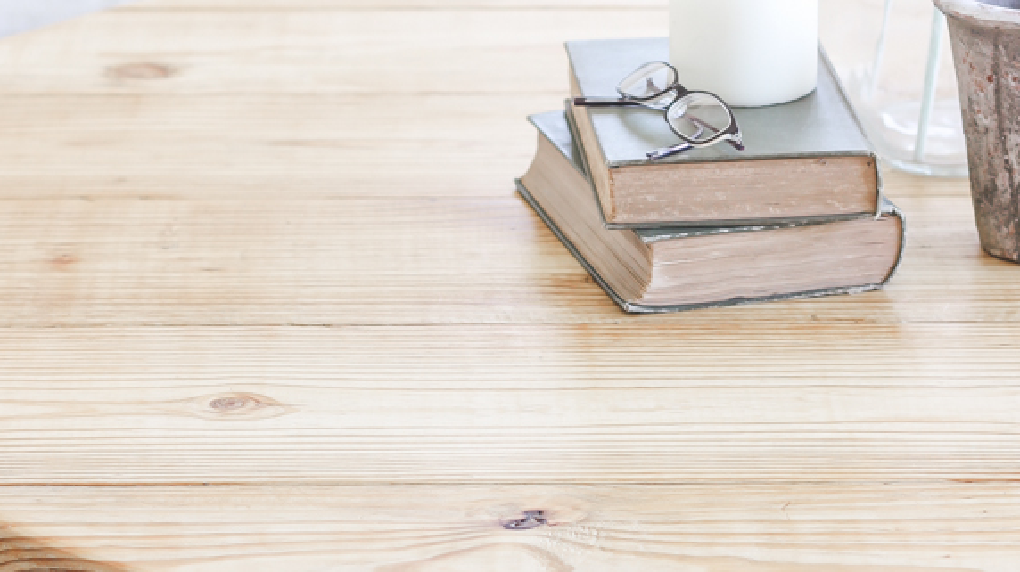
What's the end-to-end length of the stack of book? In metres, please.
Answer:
0.18
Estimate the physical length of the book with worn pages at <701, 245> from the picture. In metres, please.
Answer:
0.18
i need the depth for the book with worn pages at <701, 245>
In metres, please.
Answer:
1.30
